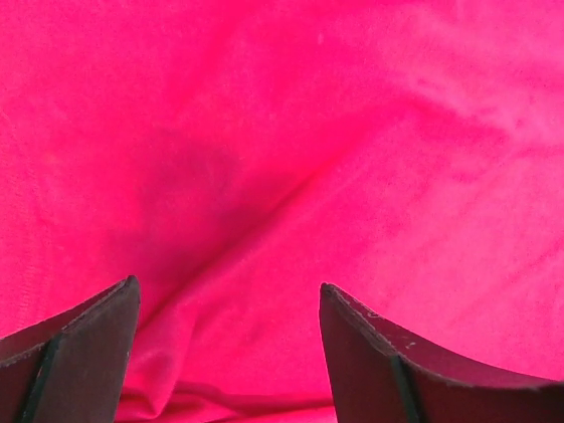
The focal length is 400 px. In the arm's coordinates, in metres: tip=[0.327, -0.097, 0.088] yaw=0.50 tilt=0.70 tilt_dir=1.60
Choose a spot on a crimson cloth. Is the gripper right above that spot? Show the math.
Crimson cloth: at (239, 155)
Spot straight below the gripper: (185, 241)
Gap right in the image ~ 0.030 m
Gap up in the image ~ 0.046 m
Image right, in the arm's axes = (cos(yaw), sin(yaw)) = (cos(0.50), sin(0.50)) = (0.878, 0.479)
Image up, in the arm's axes = (-sin(yaw), cos(yaw)) = (-0.479, 0.878)
Move = gap right * image right + gap up * image up = 0.030 * (0.878, 0.479) + 0.046 * (-0.479, 0.878) = (0.004, 0.055) m
New position = tip + move = (0.327, -0.097) + (0.004, 0.055) = (0.331, -0.042) m
Length of the move = sqrt(0.004**2 + 0.055**2) = 0.055 m
Lined up (within 0.02 m)? 0.055 >= 0.02, so no
